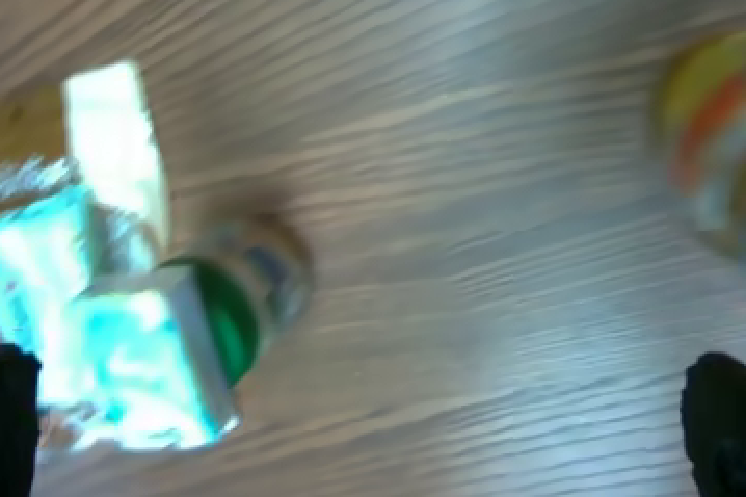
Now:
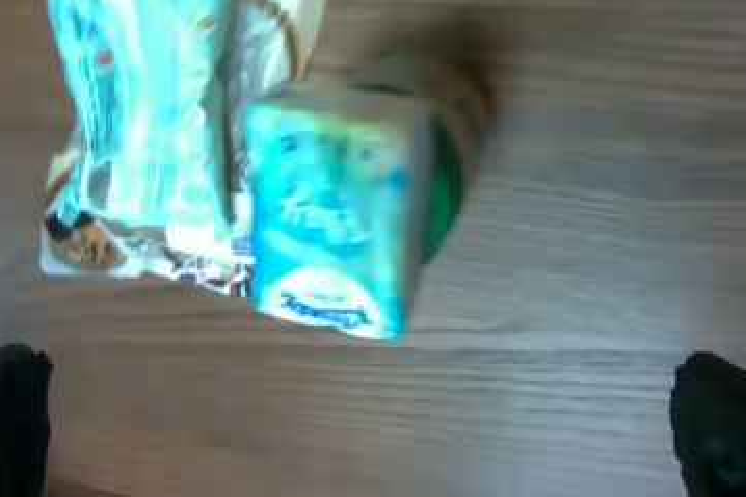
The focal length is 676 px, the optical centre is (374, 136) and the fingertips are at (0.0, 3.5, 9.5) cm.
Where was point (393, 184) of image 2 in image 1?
[167, 330]
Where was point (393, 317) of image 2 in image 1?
[209, 424]
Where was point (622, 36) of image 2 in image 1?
[361, 166]
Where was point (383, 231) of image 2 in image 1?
[173, 365]
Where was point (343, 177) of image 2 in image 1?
[135, 335]
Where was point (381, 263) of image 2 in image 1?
[180, 387]
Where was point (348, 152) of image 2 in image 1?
[132, 317]
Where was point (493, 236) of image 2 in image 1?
[342, 337]
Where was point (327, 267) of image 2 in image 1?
[148, 401]
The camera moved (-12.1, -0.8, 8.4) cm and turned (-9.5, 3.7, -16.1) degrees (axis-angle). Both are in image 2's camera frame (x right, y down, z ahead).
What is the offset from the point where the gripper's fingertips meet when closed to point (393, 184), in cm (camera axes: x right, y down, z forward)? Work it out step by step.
In image 1: (167, 330)
Lens distortion: small
With the camera's turn undone = (167, 330) rotated by (9.5, -3.7, 16.1) degrees = (94, 148)
Shift in x = 94 - 393 = -299 px
Pixels from centre = 94 - 374 = -280 px
Depth = (focal length * move right - pixels from centre * move ahead) / shift = (676 * (-12.1) - (-280) * 8.4) / (-299) = (-8179.6 - (-2352)) / (-299) = -5827.6 / (-299) = 19.5 cm
Right of the camera = (x - centre x) * depth / focal length = (393 - 374) * 19.5 / 676 = 0.5 cm
Down from the camera = (y - centre y) * depth / focal length = (184 - 136) * 19.5 / 676 = 1.4 cm
From the fingertips = (right, down, depth) - fingertips = (0.5, 1.4, 19.5) - (0.0, 3.5, 9.5) = (0.5, -2.1, 10.0) cm
Would closing now pinch that exact spot? no
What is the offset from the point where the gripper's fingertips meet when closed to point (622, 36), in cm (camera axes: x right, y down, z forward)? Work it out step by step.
In image 1: (361, 166)
Lens distortion: small
With the camera's turn undone = (361, 166) rotated by (9.5, -3.7, 16.1) degrees = (325, 44)
Shift in x = 325 - 622 = -297 px
Pixels from centre = 325 - 374 = -49 px
Depth = (focal length * move right - pixels from centre * move ahead) / shift = (676 * (-12.1) - (-49) * 8.4) / (-297) = (-8179.6 - (-411.6)) / (-297) = -7768 / (-297) = 26.2 cm
Right of the camera = (x - centre x) * depth / focal length = (622 - 374) * 26.2 / 676 = 9.6 cm
Down from the camera = (y - centre y) * depth / focal length = (36 - 136) * 26.2 / 676 = -3.9 cm
From the fingertips = (right, down, depth) - fingertips = (9.6, -3.9, 26.2) - (0.0, 3.5, 9.5) = (9.6, -7.4, 16.7) cm
Would closing now pinch that exact spot? no
